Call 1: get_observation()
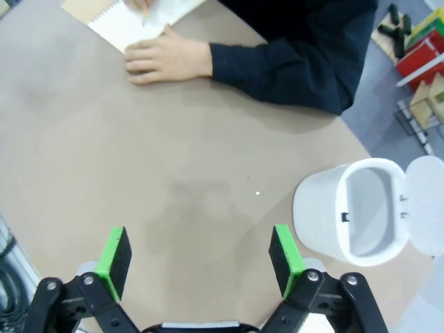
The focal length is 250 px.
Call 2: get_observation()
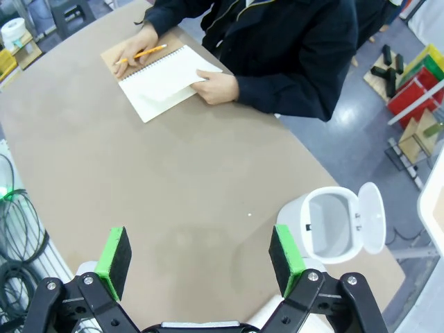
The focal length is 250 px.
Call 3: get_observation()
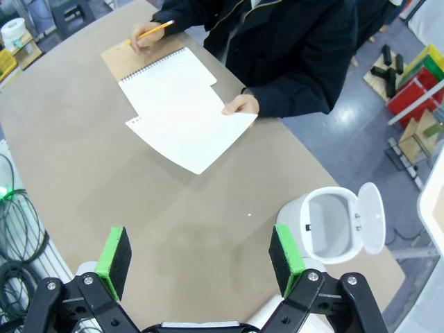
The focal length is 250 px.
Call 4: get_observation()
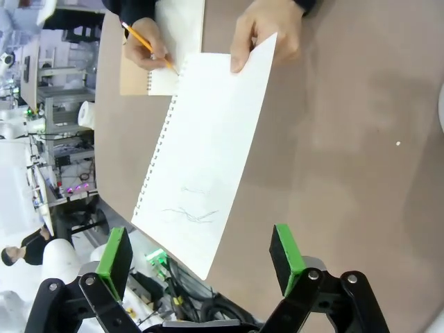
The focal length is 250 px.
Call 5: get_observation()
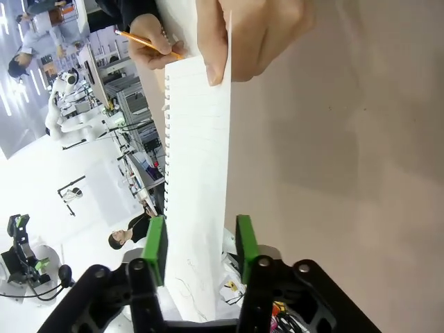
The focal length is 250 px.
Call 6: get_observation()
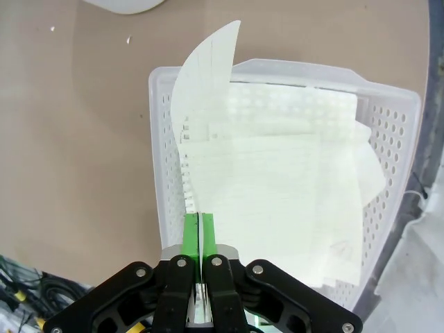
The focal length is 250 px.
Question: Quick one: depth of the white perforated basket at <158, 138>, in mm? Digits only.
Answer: 177

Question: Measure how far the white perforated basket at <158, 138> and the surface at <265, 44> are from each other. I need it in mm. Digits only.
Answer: 137

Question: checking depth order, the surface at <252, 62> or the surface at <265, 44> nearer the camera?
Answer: surface at <252, 62>

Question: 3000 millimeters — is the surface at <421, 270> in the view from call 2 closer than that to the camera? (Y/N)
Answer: Y

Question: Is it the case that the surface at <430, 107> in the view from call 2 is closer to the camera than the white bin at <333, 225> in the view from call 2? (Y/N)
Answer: N

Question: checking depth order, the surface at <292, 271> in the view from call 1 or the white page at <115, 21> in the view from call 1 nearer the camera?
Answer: surface at <292, 271> in the view from call 1

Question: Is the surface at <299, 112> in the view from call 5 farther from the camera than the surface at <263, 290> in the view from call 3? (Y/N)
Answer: N

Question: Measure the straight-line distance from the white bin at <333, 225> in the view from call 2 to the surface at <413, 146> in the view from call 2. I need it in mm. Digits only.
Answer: 1552

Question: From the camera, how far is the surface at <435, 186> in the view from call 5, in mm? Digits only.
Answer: 149

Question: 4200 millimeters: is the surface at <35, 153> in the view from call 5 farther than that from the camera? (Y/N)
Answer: N

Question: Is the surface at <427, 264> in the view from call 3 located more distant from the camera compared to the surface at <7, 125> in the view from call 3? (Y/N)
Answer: Y

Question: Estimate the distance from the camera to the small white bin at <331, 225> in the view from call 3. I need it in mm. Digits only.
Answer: 500

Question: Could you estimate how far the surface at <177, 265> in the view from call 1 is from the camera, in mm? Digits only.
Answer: 367

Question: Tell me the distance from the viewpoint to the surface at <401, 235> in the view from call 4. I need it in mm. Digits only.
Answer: 253

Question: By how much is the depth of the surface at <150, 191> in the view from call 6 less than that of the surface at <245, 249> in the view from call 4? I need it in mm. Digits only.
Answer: 144

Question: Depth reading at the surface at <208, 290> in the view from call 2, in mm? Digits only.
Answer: 475

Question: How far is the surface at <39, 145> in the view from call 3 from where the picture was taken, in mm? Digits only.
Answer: 518

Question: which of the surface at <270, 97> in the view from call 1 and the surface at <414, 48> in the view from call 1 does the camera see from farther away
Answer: surface at <414, 48> in the view from call 1

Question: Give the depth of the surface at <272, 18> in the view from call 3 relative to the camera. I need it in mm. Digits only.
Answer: 495

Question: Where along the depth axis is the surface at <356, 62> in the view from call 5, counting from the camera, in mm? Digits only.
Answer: 167

